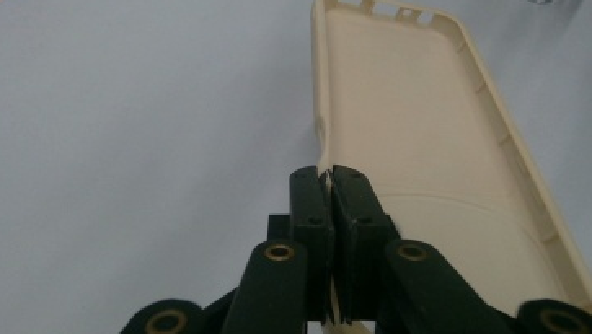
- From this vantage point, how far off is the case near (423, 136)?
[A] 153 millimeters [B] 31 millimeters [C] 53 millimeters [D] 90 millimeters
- A
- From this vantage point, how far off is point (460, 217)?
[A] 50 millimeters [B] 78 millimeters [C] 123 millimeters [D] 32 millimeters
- C
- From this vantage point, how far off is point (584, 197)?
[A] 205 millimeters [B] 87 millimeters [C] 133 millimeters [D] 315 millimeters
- A
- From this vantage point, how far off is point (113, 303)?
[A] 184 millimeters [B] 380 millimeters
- A
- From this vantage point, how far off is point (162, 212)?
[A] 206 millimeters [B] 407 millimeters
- A
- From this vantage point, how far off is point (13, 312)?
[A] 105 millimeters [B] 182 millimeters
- B
